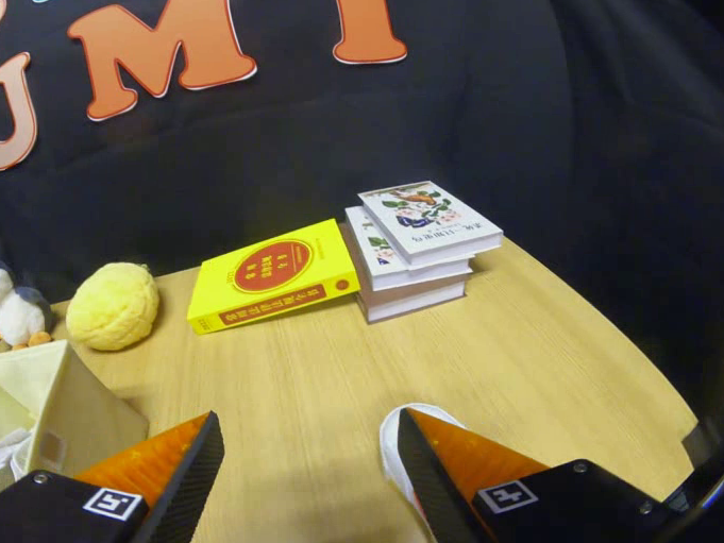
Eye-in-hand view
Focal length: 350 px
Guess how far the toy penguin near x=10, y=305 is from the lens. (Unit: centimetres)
39.8
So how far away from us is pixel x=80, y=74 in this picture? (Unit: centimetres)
40.8
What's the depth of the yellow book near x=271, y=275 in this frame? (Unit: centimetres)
49.0
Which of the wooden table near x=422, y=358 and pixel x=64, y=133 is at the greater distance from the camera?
pixel x=64, y=133
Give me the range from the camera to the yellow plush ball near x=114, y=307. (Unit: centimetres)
40.5
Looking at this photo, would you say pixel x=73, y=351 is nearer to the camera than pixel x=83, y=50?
yes
